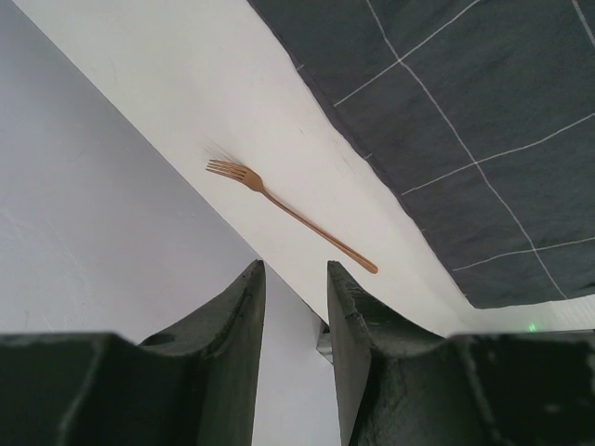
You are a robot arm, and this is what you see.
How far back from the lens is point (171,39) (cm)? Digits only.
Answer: 31.1
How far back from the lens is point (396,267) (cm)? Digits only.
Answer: 38.6
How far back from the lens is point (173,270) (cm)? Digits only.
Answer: 46.5
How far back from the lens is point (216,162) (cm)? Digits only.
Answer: 37.4
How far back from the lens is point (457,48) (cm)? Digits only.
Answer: 21.8
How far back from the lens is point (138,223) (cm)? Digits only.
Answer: 45.0
